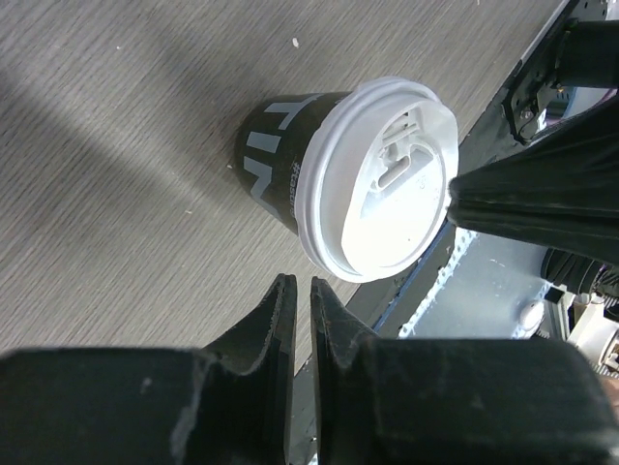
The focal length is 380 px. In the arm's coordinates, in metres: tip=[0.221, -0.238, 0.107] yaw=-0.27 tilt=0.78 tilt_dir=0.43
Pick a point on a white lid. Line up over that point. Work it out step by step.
White lid: at (377, 178)
Spot straight below the gripper: (202, 213)
Error right in the picture ≈ 0.035 m
Error up in the picture ≈ 0.037 m
Picture right, in the arm's axes = (cos(yaw), sin(yaw)) = (cos(-0.27), sin(-0.27)) = (0.964, -0.267)
Picture up, in the arm's axes = (-sin(yaw), cos(yaw)) = (0.267, 0.964)
Move = error right × picture right + error up × picture up = 0.035 × (0.964, -0.267) + 0.037 × (0.267, 0.964) = (0.044, 0.026) m
New position = tip + move = (0.221, -0.238) + (0.044, 0.026) = (0.265, -0.212) m
Distance to move = √(0.044² + 0.026²) = 0.051 m
Lined up to begin with (within 0.02 m)? 0.051 ≥ 0.02, so no
